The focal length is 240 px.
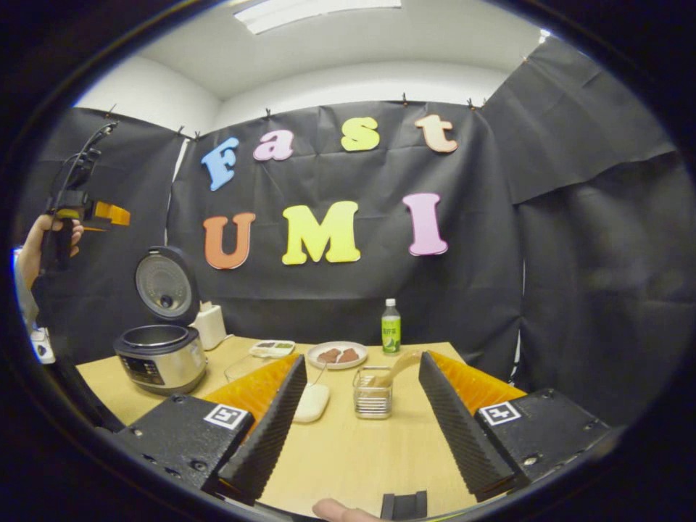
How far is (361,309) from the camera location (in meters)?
0.942

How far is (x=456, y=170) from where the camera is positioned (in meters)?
0.880

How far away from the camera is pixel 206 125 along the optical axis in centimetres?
132.9

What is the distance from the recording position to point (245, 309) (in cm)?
99.0

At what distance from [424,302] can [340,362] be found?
18.43 inches

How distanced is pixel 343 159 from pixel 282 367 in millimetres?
1056

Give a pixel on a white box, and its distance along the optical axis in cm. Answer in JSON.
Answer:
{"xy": [209, 324], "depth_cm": 73.0}

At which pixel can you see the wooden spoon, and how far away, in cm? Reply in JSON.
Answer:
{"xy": [398, 365], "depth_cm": 34.0}

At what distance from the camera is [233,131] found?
1058 mm

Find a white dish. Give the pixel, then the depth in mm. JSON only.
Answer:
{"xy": [312, 402], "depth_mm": 377}

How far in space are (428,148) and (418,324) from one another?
901 mm

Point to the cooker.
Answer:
(161, 354)

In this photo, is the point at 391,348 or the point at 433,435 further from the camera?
the point at 391,348

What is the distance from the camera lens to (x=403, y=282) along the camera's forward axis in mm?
917

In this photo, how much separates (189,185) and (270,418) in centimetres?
143.3

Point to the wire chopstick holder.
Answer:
(372,396)

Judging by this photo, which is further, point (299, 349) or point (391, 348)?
point (299, 349)

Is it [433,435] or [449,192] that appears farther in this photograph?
[449,192]

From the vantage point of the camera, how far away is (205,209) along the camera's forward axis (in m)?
1.039

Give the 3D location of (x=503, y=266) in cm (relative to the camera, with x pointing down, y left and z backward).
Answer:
(2.3, -66.2, -83.7)

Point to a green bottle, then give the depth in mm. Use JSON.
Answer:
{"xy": [390, 328], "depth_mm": 688}

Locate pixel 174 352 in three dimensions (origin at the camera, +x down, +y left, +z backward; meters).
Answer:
(0.215, 0.370, -0.354)

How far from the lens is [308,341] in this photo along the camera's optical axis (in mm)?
960
